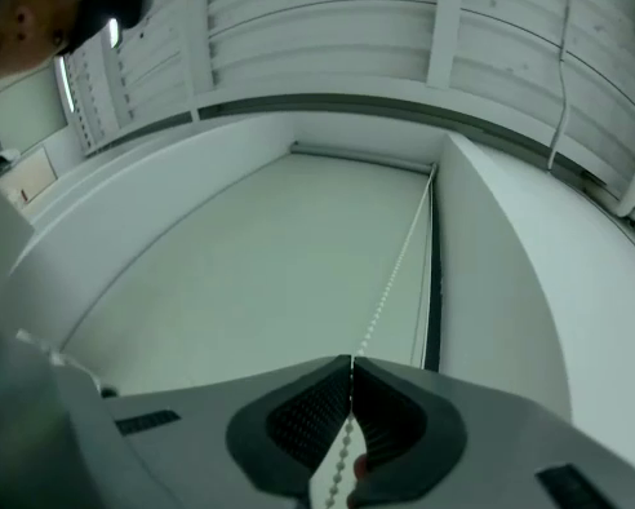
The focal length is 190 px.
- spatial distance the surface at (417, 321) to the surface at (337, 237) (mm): 273
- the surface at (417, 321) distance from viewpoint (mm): 319
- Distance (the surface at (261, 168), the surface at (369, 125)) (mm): 550
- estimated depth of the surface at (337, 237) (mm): 487
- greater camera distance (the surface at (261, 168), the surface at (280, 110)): surface at (280, 110)
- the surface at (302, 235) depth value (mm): 497
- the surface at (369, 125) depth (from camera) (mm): 814
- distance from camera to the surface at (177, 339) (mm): 315
